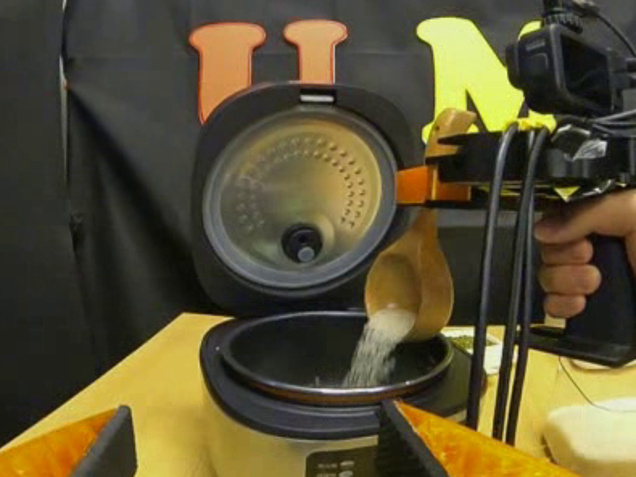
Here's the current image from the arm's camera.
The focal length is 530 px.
### How far away does the spot at 255,79 sit from the point where this was shot in centimeters? Roughly is fine.
91 cm

### depth of the spot at 213,12
[centimeters] Roughly is fine.
90 cm

### Tell me the distance from the viewpoint to the spot at 554,255. [centimeters] Roughly is fine.
27 cm

### How far does the camera sit from the spot at 306,468 in centimeters? Roughly is fine.
32 cm

### i need the depth for the spot at 128,231
[centimeters] Roughly is fine.
98 cm

### Determine whether the spot at 148,434 is located at a distance greater than 100 cm from the camera. (Y/N)
N

### For this image, determine the depth of the spot at 274,99. [centimeters] Roughly is fine.
42 cm

